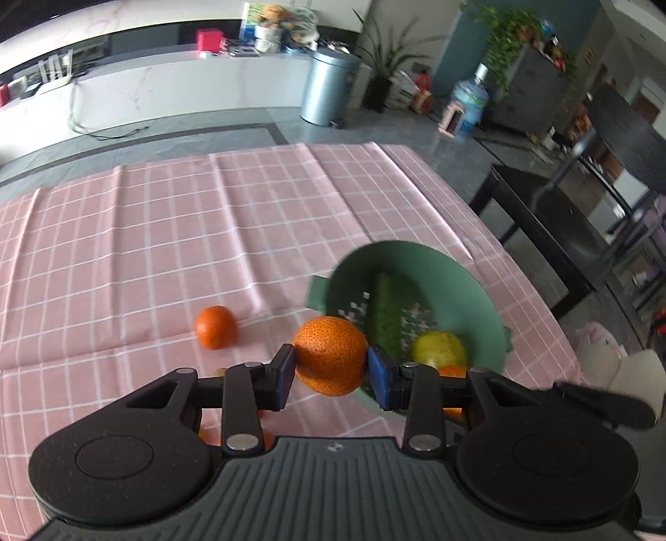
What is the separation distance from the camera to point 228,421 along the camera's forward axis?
0.222 ft

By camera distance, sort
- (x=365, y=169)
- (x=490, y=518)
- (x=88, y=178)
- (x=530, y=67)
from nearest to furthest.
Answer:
(x=490, y=518)
(x=88, y=178)
(x=365, y=169)
(x=530, y=67)

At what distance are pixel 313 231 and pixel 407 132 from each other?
164.6 cm

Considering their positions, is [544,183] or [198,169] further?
[544,183]

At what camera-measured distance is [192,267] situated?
34.1 cm

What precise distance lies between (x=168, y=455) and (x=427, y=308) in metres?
0.356

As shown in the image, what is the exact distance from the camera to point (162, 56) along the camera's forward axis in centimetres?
110.3

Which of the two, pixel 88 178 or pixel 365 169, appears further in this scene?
pixel 365 169

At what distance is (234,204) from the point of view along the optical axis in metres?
0.421

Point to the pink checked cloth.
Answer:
(158, 250)

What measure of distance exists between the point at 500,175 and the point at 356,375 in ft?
2.400

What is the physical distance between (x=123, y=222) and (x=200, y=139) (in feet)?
3.472

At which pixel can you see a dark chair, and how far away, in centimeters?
[562, 217], 68.0 centimeters

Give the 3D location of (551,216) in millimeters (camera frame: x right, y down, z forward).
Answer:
(560, -159, 648)

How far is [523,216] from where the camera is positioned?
64.0 centimetres

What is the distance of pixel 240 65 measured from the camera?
1.240m

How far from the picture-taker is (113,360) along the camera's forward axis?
0.249 meters

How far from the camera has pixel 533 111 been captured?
230.4 cm

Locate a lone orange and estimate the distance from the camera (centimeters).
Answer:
(215,327), 26.8 centimeters

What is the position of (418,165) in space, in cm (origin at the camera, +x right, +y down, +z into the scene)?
(18.4, -24.5, 62.9)
